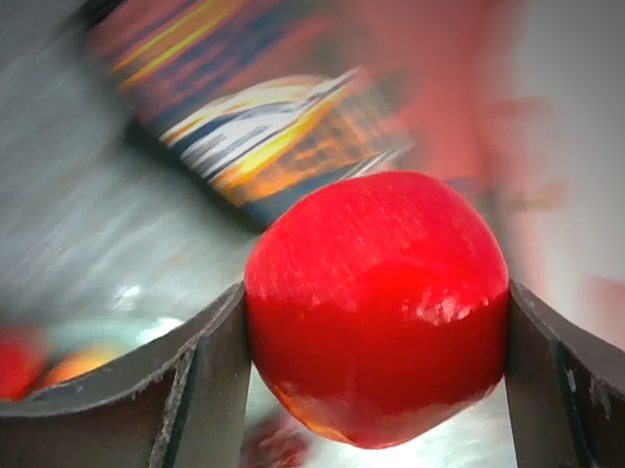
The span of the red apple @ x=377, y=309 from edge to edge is 6.9 cm.
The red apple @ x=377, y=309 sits 11.4 cm from the camera.
